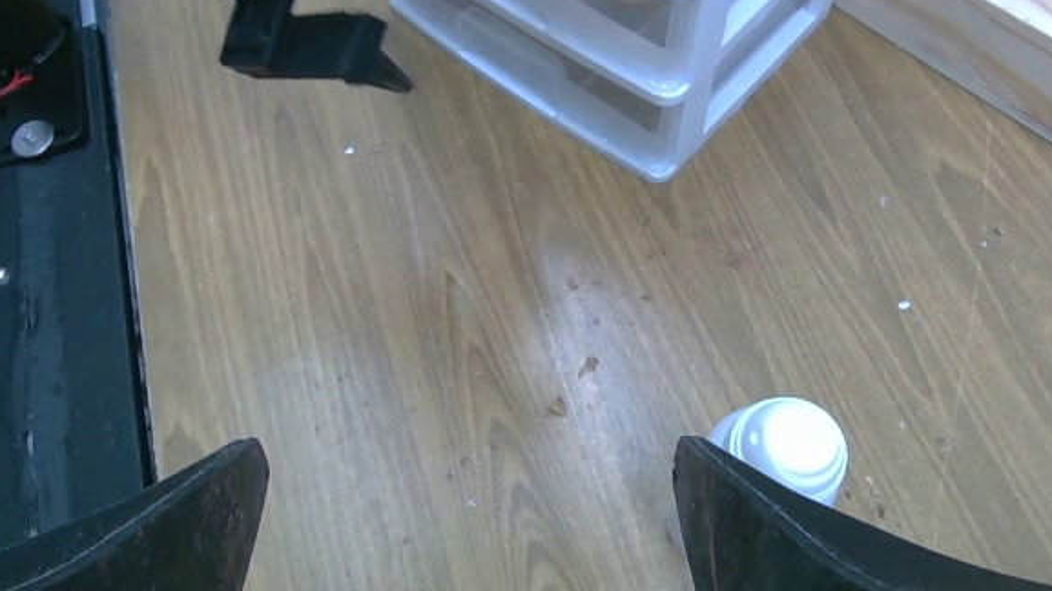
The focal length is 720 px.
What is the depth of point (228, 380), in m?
0.403
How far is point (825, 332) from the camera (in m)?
0.369
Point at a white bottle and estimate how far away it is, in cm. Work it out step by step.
Position in the image: (788, 438)
Edges: (742, 410), (845, 472)
Apparent size = √((845 − 742)² + (472 − 410)²) = 120 px
Physical size ≈ 3.3 cm
Depth = focal length × physical size ÷ apparent size = 720 × 3.3 ÷ 120 = 19.8 cm
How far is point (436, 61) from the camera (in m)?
0.465
